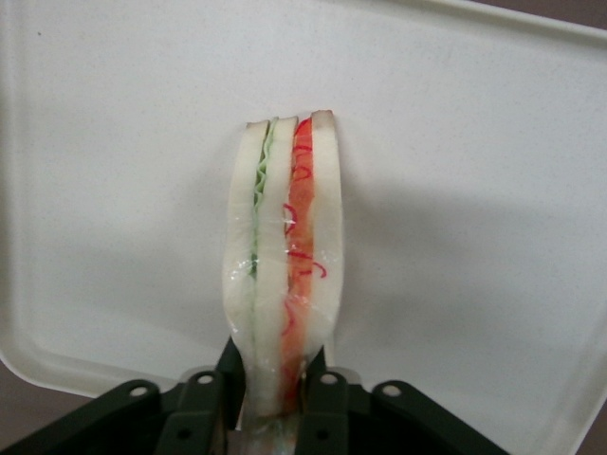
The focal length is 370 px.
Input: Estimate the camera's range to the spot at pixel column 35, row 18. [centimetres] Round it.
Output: 19 cm.
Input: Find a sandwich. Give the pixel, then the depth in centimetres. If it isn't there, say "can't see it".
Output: column 283, row 256, 14 cm
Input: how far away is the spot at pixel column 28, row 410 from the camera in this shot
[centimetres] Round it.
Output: 27 cm.
